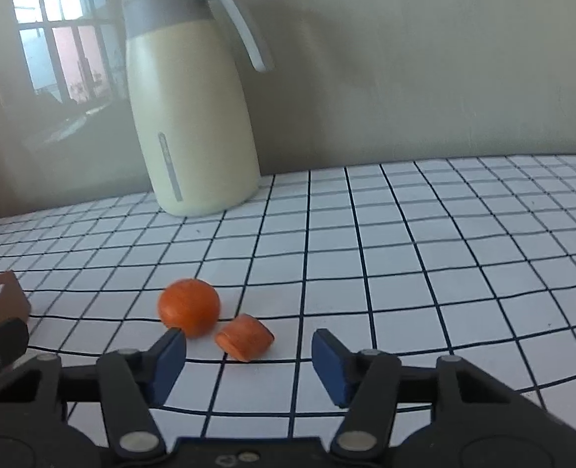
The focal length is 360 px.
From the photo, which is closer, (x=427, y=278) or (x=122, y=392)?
(x=122, y=392)

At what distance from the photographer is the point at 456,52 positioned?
1.375 ft

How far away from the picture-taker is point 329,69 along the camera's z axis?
1.476 ft

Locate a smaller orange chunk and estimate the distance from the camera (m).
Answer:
(245, 337), 0.207 m

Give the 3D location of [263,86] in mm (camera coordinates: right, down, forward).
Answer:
(-29, -196, 466)

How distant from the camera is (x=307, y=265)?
30.2cm

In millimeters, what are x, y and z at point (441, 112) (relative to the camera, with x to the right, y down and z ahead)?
(214, -166, 461)

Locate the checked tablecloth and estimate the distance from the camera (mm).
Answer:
(482, 260), 269 mm

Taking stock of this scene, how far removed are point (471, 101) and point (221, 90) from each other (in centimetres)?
33.7

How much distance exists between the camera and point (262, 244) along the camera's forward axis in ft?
1.11

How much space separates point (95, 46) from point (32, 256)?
0.32 meters

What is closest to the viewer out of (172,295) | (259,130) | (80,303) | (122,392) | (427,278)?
(122,392)

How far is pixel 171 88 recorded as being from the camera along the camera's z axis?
345 millimetres

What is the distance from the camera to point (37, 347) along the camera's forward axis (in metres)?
0.24

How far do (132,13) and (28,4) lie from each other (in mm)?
303

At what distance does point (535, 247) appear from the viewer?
0.882ft

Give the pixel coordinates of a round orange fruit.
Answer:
(189, 314)

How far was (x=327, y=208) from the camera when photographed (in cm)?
38.3

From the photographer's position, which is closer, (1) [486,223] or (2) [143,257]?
(1) [486,223]

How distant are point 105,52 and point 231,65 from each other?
0.23 metres
